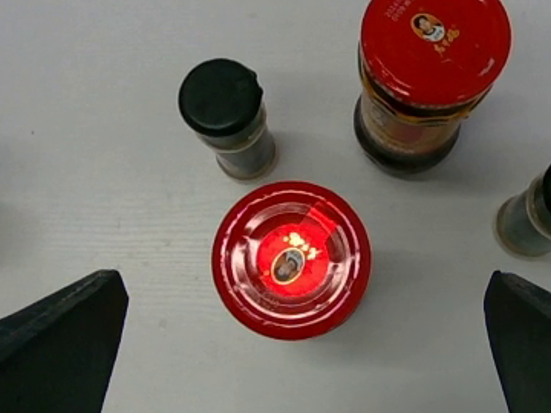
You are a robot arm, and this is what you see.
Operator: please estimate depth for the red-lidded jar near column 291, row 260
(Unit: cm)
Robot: About 24.5 cm.
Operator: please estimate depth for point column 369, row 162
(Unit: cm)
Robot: About 38.6 cm.
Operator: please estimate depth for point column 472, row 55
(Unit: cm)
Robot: About 25.3 cm.
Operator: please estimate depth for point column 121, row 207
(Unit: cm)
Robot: About 39.6 cm.
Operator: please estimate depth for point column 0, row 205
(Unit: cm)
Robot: About 40.4 cm.
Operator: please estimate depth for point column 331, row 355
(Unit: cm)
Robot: About 36.5 cm.
